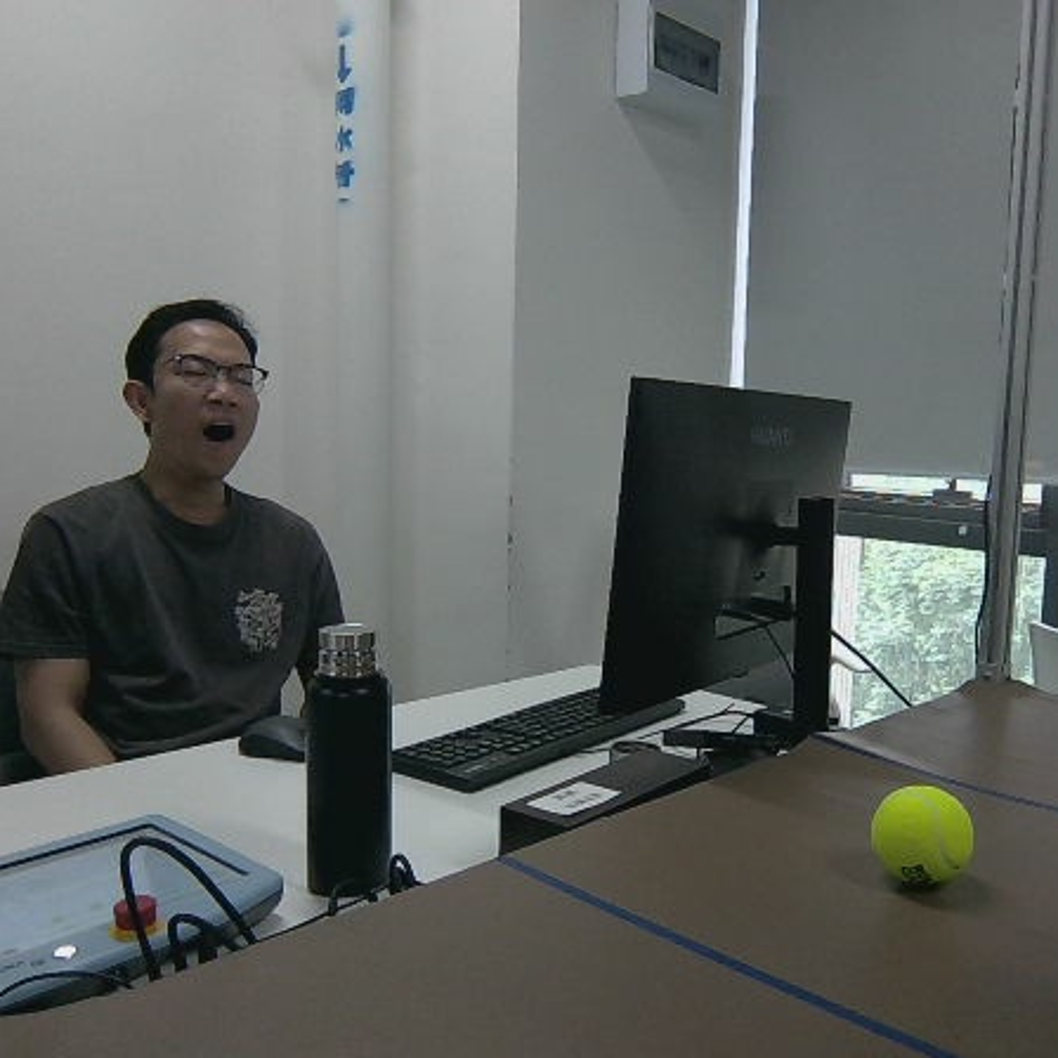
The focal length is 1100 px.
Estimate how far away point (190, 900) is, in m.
0.833
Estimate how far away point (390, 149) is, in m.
2.599
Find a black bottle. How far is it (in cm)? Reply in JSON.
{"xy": [348, 690], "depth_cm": 91.1}
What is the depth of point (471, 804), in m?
1.144
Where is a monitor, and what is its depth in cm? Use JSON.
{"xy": [719, 591], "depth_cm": 115.9}
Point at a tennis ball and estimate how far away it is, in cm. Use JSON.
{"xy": [919, 827], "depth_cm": 73.6}
